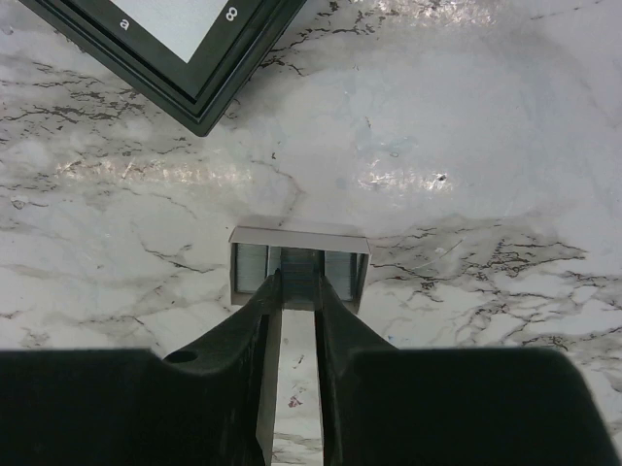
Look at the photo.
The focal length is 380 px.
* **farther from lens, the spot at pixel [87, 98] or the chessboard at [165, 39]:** spot at pixel [87, 98]
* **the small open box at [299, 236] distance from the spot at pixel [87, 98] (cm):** 9.0
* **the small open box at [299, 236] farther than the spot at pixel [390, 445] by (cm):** 12.5
